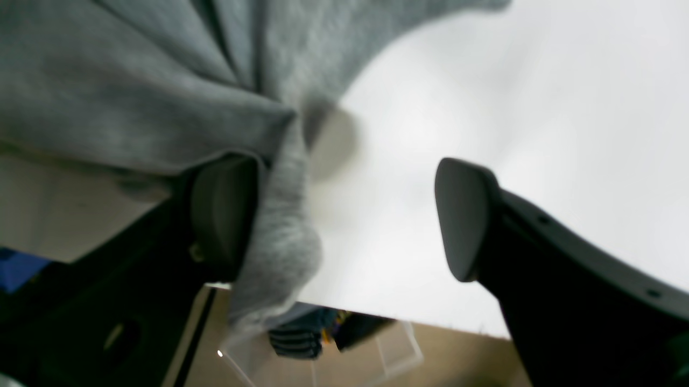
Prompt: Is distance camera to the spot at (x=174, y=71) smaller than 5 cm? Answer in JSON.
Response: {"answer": false}

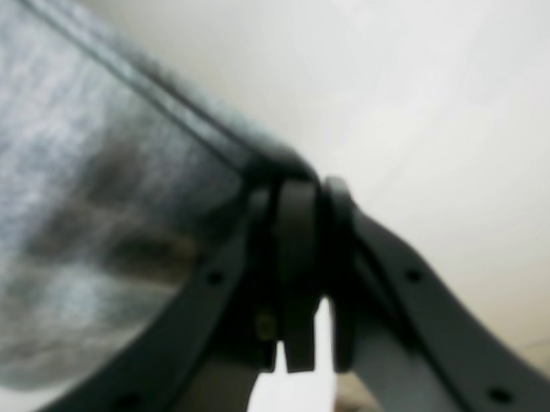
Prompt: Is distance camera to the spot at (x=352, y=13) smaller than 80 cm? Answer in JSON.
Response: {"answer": true}

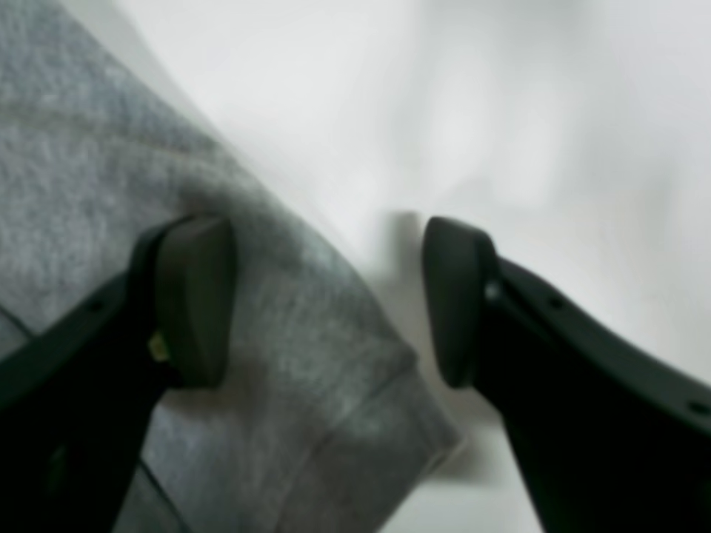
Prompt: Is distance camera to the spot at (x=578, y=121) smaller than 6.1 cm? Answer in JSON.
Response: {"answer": false}

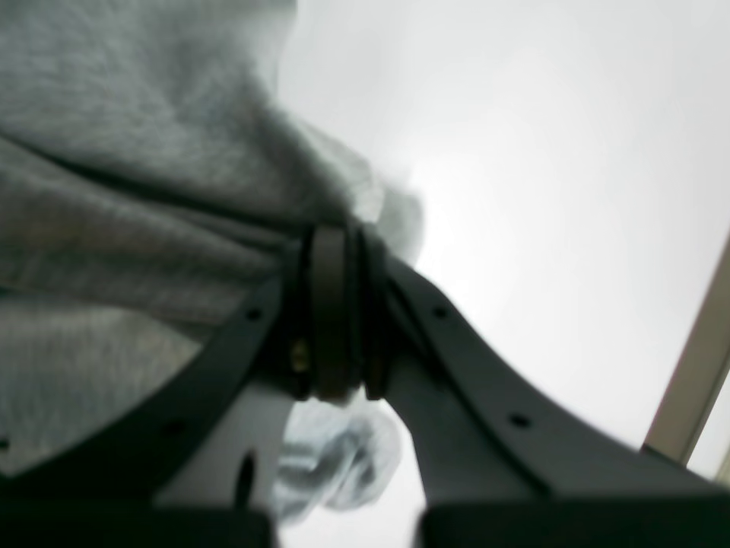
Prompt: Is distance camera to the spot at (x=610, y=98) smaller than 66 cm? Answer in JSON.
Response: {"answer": true}

